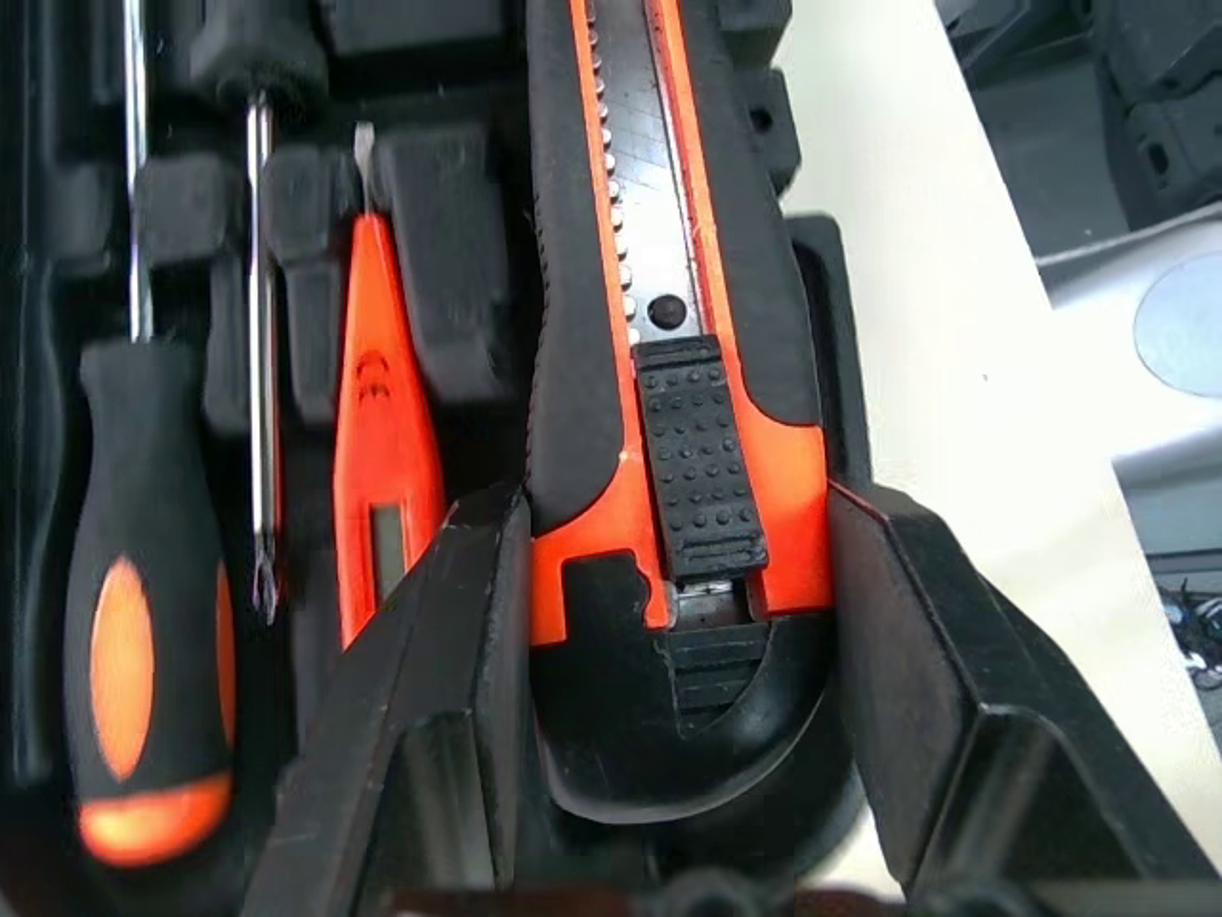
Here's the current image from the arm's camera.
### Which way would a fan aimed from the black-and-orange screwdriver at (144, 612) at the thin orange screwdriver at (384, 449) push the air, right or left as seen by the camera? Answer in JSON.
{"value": "right"}

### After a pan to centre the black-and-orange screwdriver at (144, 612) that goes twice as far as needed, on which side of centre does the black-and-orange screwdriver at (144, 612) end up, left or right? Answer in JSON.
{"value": "right"}

